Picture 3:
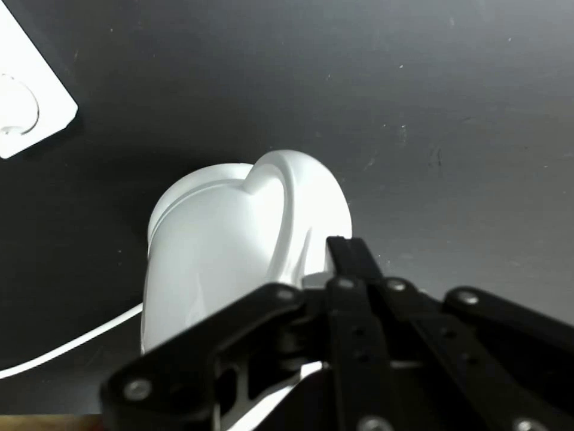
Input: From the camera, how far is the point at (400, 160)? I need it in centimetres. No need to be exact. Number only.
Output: 38
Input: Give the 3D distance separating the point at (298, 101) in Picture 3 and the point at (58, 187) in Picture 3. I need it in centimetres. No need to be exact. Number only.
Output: 19
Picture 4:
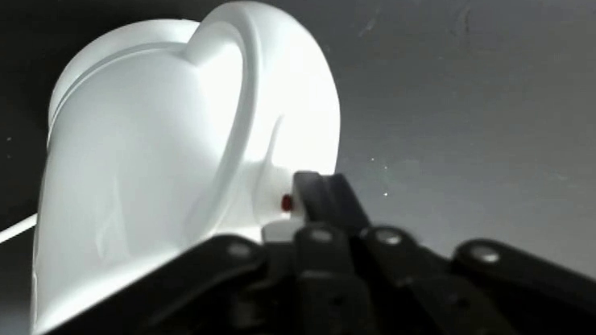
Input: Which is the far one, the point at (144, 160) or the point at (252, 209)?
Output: point at (144, 160)
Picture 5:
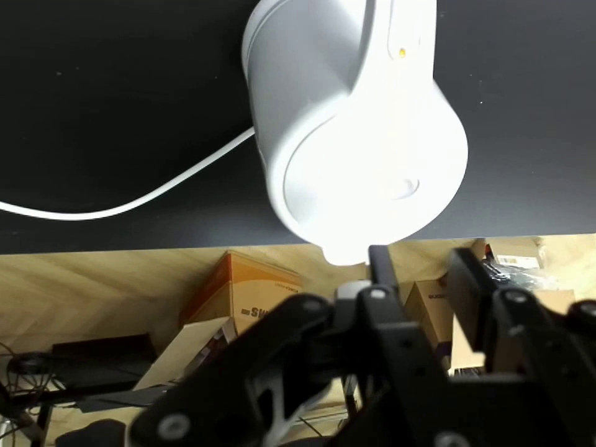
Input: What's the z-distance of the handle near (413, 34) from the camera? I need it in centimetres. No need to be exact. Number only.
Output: 21
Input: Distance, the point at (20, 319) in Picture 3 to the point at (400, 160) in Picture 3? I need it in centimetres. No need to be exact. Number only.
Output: 36
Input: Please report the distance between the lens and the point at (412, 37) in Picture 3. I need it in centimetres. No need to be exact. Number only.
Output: 33
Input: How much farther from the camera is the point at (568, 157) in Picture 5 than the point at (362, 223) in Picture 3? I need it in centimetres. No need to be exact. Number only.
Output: 12
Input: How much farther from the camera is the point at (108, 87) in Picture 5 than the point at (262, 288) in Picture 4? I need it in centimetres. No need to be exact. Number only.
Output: 27
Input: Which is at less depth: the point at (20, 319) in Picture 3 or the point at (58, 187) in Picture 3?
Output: point at (58, 187) in Picture 3
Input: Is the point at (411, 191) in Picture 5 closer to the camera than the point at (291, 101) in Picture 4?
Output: no
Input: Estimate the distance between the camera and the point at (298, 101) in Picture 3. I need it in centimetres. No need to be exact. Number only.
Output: 33
